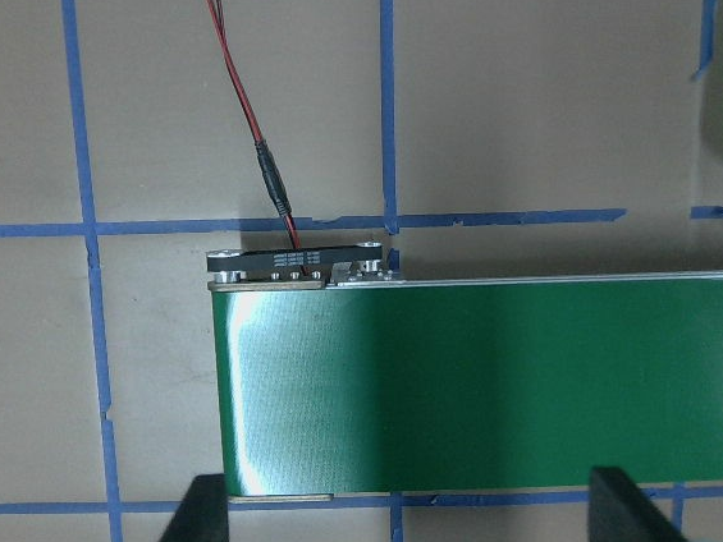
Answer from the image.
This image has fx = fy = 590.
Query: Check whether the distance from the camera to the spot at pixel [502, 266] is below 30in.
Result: Yes.
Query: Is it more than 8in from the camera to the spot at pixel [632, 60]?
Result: Yes.
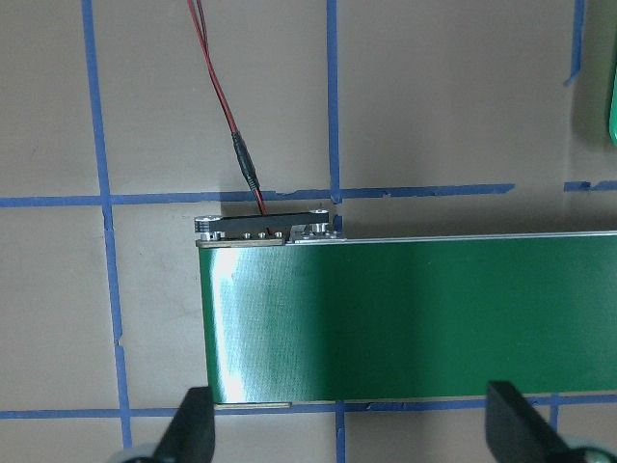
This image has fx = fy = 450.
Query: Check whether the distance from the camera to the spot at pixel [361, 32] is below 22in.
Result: Yes.
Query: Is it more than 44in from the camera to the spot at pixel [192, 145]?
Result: No.
